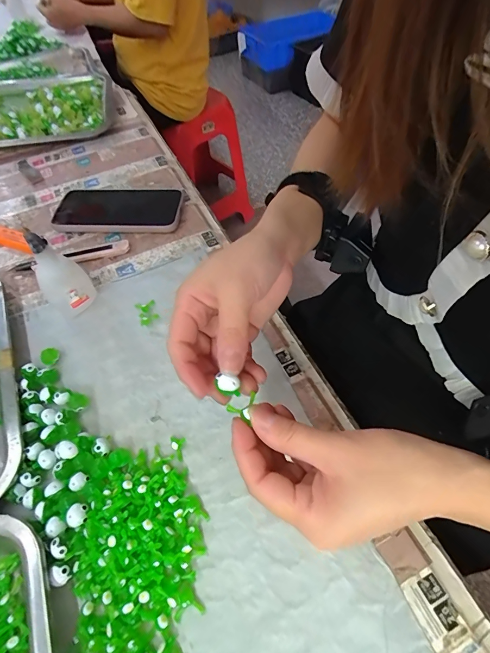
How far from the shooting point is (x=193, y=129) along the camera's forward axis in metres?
1.234

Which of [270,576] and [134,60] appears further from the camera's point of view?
[134,60]

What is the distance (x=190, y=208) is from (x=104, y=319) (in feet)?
0.637

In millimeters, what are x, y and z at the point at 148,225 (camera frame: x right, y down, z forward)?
(-120, -125, 434)

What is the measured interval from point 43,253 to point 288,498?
0.288m

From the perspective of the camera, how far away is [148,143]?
0.568m

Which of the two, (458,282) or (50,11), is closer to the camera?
(458,282)

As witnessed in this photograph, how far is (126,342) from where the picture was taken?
35.1 centimetres

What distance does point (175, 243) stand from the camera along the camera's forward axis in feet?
1.404

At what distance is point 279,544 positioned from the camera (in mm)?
242

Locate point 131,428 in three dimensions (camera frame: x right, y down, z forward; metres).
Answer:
(-0.096, 0.086, 0.297)

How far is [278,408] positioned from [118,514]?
137mm

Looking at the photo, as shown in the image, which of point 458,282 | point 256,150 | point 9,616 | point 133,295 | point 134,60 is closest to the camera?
point 458,282

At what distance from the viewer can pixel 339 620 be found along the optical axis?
218 mm

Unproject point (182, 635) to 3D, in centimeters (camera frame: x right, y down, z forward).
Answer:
(-3.9, 19.3, 21.9)

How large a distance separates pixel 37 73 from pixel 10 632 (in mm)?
917

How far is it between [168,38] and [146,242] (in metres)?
0.861

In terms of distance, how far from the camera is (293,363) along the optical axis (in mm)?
323

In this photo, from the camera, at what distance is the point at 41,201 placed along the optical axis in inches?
19.27

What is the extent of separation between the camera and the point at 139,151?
0.556m

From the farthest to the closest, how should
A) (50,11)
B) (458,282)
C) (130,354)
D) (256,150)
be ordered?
(256,150) > (50,11) > (130,354) > (458,282)

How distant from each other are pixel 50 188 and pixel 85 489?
0.433 metres

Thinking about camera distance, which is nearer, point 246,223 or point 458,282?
point 458,282
